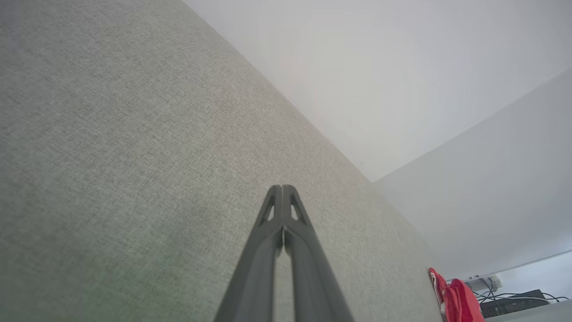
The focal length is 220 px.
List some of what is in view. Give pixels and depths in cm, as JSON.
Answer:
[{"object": "garment", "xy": [455, 297], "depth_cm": 38.5}]

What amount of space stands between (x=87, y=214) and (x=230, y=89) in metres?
0.203

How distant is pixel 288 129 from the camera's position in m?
0.325

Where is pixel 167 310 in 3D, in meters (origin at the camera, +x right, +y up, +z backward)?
(-0.068, -0.093, -0.122)

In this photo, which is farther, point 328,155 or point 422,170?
point 422,170

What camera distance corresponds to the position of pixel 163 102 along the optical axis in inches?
7.60

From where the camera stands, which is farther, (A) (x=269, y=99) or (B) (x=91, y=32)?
(A) (x=269, y=99)

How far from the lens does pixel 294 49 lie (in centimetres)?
55.3

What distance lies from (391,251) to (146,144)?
37.4 cm

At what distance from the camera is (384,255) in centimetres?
32.3

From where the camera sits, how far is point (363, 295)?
0.240m

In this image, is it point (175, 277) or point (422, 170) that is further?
point (422, 170)

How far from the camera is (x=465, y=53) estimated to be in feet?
1.620

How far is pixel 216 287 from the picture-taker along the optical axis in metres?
0.145

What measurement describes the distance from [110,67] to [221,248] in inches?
6.80

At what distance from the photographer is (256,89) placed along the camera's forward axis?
0.333 metres

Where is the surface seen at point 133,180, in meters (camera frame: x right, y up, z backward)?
(-0.100, -0.020, -0.143)

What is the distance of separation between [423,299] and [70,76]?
0.527 m
